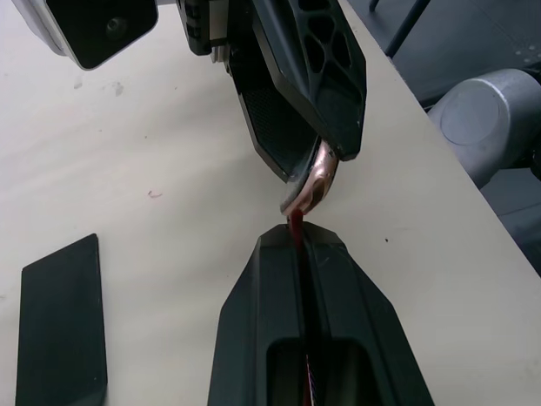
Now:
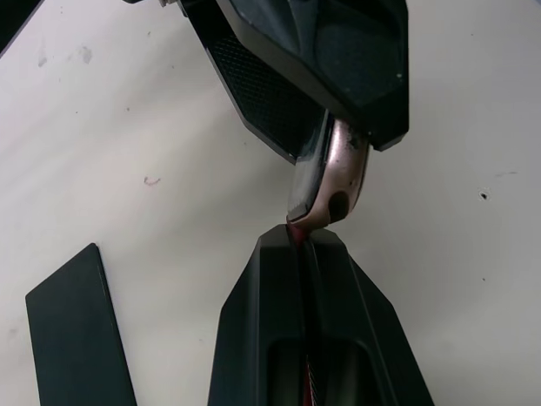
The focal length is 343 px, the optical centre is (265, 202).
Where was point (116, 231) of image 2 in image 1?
[116, 228]
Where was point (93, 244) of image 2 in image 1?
[94, 234]
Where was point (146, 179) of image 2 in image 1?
[150, 192]
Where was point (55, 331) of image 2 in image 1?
[45, 301]
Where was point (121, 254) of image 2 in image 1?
[117, 247]
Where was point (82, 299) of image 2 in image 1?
[76, 277]
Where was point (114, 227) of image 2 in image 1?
[115, 225]
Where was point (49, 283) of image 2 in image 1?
[46, 261]
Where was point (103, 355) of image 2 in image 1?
[88, 323]
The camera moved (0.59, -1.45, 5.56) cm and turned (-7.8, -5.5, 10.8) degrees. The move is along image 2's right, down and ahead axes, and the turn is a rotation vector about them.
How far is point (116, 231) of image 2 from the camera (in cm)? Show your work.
In image 1: (116, 228)
Lens distortion: small
Without the rotation = (116, 228) rotated by (7.8, 5.5, -10.8) degrees = (157, 205)
Disparity in x = 157 - 116 = 41 px
Pixels from centre = 157 - 265 = -108 px
Depth = (focal length * move right - pixels from centre * move ahead) / disparity = (343 * 0.59 - (-108) * 5.56) / 41 = (202.37 - (-600.48)) / 41 = 802.85 / 41 = 19.6 cm
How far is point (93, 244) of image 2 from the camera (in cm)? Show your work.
In image 1: (94, 234)
Lens distortion: small
Without the rotation = (94, 234) rotated by (7.8, 5.5, -10.8) degrees = (139, 214)
Disparity in x = 139 - 93 = 46 px
Pixels from centre = 139 - 265 = -126 px
Depth = (focal length * move right - pixels from centre * move ahead) / disparity = (343 * 0.59 - (-126) * 5.56) / 46 = (202.37 - (-700.56)) / 46 = 902.93 / 46 = 19.6 cm
